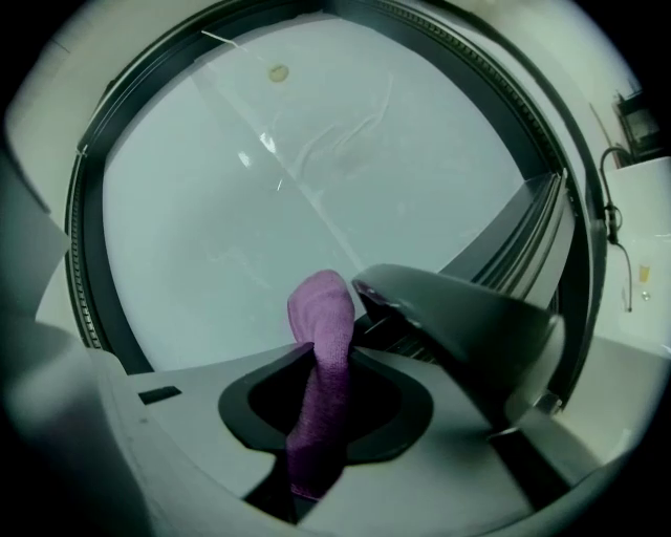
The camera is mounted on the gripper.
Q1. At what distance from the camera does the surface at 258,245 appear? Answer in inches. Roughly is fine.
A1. ~6 in

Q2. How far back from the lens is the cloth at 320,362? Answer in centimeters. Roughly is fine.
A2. ~9 cm

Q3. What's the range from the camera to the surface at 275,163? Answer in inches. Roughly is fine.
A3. ~6 in

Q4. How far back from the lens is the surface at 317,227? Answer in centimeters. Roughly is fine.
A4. ~16 cm

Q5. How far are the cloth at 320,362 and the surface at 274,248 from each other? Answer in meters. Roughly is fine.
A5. ~0.12 m

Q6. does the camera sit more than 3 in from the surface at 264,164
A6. Yes

